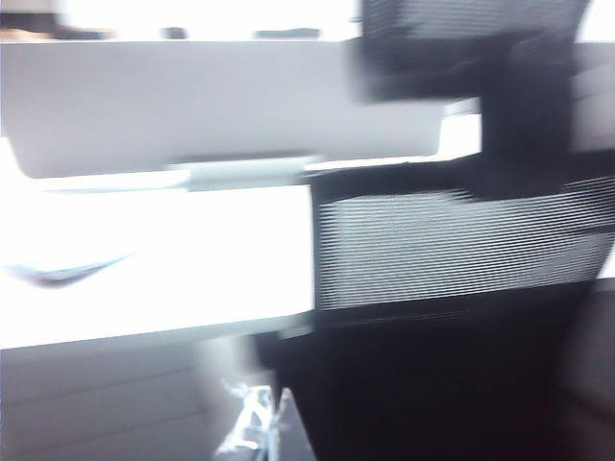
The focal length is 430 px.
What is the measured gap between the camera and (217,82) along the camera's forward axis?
106.8 centimetres

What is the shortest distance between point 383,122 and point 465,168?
810 mm

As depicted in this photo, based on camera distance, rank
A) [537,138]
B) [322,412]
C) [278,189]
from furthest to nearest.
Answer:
[278,189]
[322,412]
[537,138]

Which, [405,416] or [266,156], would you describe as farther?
[266,156]

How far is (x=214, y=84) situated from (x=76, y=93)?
310 millimetres

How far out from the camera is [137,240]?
76.0 centimetres

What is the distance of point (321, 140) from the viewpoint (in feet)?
3.934

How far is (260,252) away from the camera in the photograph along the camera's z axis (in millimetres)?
752

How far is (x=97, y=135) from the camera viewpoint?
105.1 cm

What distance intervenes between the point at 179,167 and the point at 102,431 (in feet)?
2.007

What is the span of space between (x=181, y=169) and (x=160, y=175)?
0.075 m

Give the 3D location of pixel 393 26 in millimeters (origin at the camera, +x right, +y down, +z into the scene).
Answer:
(83, -219, 466)

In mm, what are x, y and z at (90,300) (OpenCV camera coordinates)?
(-316, 96, 616)

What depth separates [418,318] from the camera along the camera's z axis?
1.968 feet

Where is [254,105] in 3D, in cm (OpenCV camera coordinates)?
(-15.7, -32.3, 111.4)

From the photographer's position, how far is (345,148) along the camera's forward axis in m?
1.227

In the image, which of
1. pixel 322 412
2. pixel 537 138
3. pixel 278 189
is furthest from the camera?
pixel 278 189

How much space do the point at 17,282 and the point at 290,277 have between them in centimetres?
40.9

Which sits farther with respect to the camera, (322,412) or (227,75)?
(227,75)

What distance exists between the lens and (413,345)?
2.051ft

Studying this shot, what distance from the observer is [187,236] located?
2.654ft

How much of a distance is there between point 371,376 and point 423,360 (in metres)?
0.080

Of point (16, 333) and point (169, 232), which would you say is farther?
point (169, 232)
